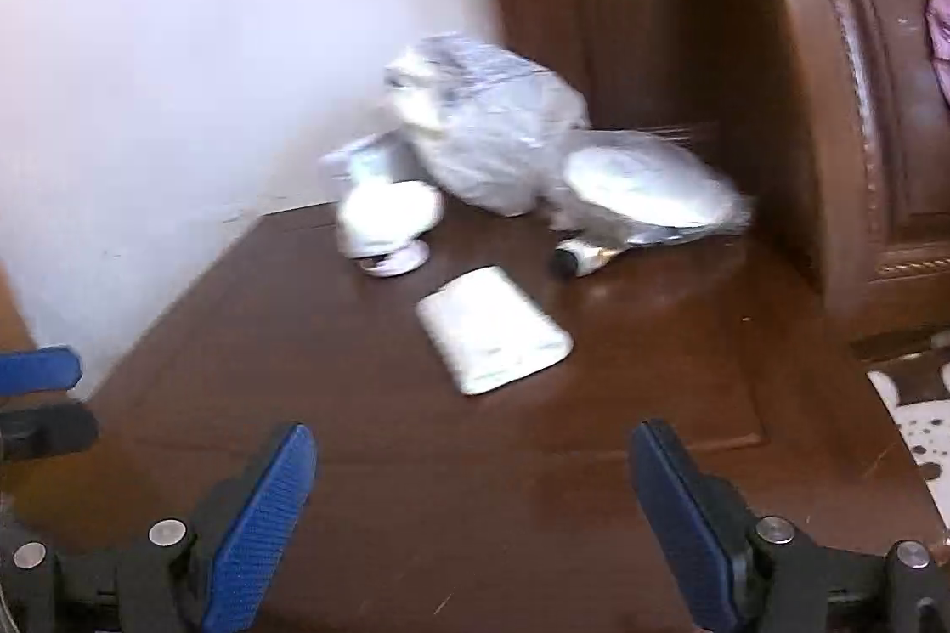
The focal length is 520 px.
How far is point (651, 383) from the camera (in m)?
0.213
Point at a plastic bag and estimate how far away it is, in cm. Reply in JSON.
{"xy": [485, 117], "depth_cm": 34.8}
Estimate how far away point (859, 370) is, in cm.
18.5
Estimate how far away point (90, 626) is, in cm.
4.8
